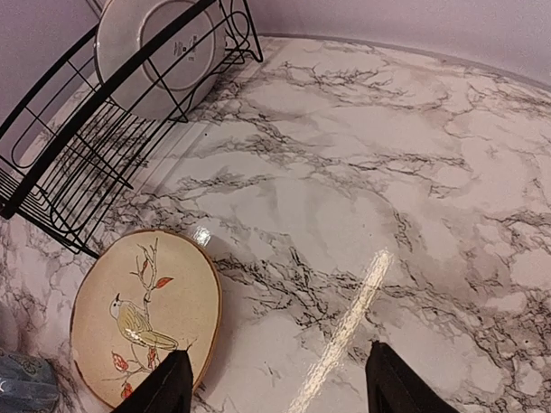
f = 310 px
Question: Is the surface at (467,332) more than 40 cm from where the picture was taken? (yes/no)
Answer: no

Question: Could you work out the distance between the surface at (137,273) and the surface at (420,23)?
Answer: approx. 50.1 cm

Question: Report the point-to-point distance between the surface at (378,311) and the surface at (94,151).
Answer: approx. 52.2 cm

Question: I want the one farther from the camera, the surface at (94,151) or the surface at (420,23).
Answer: the surface at (94,151)

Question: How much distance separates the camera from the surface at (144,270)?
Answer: approx. 31.4 cm

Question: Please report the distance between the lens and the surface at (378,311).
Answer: approx. 23.9 cm

